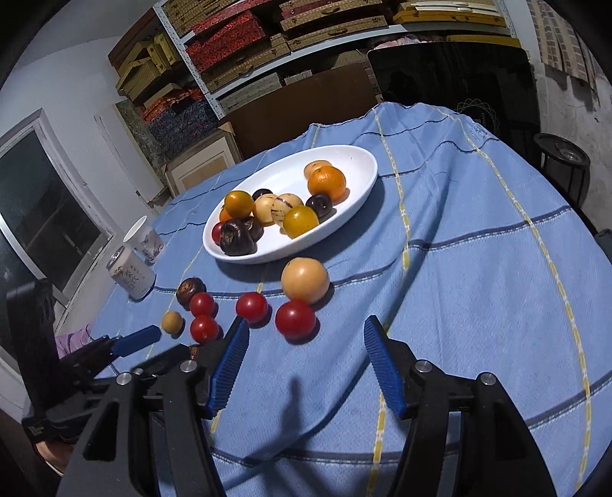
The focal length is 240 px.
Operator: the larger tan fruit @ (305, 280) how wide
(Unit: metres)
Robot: 0.04
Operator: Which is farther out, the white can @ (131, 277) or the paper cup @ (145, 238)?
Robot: paper cup
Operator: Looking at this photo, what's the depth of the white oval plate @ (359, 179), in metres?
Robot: 0.30
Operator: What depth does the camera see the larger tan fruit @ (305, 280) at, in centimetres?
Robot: 19
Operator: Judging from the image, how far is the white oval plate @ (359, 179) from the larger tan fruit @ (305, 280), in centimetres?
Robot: 18
